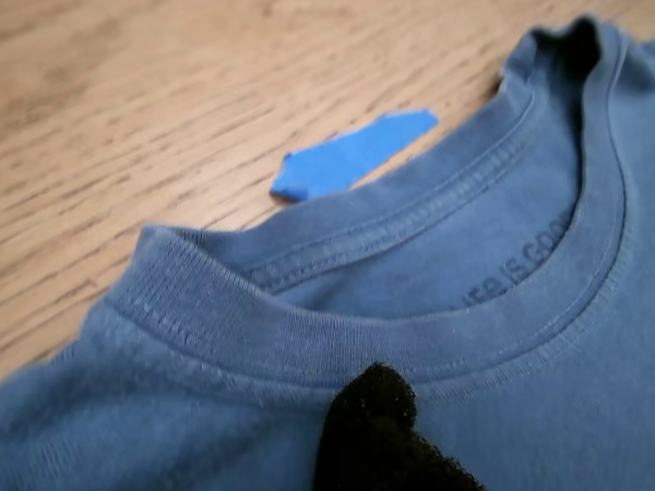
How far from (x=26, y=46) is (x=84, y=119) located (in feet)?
0.12

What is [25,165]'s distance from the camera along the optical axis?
0.10 meters

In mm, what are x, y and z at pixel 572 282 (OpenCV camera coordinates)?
(73, 11, 114)

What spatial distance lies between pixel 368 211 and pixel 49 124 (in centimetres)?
9.7

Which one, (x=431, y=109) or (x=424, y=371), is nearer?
(x=424, y=371)

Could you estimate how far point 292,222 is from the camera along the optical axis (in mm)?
105

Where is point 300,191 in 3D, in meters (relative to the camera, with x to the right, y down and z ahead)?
(-0.008, -0.017, 0.115)

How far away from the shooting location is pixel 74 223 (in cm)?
9.9

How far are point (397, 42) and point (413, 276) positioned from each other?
10.6 cm

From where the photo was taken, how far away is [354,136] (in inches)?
5.11

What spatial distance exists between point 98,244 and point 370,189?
0.08 metres

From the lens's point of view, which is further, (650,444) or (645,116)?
(645,116)

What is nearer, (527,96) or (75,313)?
(75,313)

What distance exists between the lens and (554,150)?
0.458 feet

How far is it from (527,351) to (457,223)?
0.134 ft

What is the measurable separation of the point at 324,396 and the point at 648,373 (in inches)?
3.60

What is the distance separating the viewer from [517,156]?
134 millimetres

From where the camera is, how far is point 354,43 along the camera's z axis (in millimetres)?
153

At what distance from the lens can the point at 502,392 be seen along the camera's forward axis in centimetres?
9.5

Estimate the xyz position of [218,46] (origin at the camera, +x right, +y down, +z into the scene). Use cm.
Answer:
(-3.9, -7.2, 13.8)

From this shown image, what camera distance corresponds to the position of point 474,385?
95 mm
